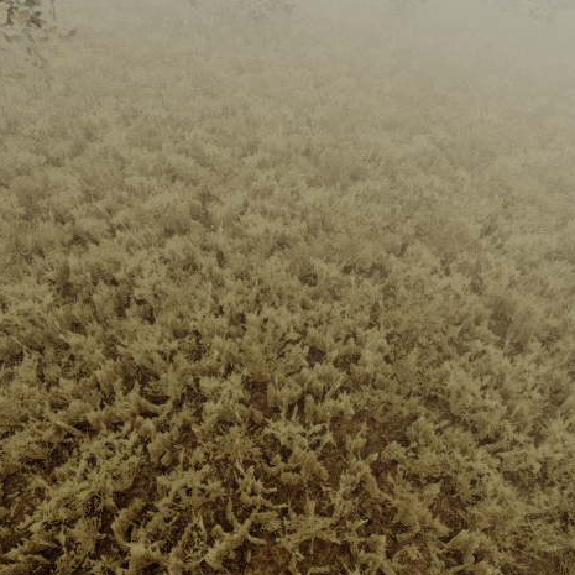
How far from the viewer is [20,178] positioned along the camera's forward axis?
6838mm

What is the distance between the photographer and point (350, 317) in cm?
488

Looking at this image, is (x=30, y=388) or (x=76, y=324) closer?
(x=30, y=388)

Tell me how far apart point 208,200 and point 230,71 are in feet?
19.7

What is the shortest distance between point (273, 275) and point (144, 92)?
709cm

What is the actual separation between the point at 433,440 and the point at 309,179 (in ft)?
17.3

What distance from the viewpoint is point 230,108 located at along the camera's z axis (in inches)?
365

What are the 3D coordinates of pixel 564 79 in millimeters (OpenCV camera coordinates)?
(9098, -6752, 12927)

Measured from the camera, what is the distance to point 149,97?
388 inches

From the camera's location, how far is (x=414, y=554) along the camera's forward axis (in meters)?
3.25

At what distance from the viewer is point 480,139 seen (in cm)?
855

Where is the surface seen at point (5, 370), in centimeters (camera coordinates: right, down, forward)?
(-315, 95, 459)

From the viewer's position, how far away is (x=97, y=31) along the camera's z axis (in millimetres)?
12868

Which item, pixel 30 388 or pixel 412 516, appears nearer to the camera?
pixel 412 516

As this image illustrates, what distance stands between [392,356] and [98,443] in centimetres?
330

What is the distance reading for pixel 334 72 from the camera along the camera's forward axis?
1116 cm

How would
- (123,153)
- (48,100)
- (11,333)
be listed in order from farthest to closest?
1. (48,100)
2. (123,153)
3. (11,333)

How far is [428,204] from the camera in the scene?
7393 millimetres

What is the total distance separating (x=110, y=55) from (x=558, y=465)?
43.9ft

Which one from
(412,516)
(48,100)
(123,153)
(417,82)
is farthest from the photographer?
(417,82)

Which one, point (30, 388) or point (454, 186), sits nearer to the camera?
point (30, 388)

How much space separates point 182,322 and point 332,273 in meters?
2.08

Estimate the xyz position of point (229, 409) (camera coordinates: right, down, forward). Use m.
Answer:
(-0.59, 1.29, 4.08)
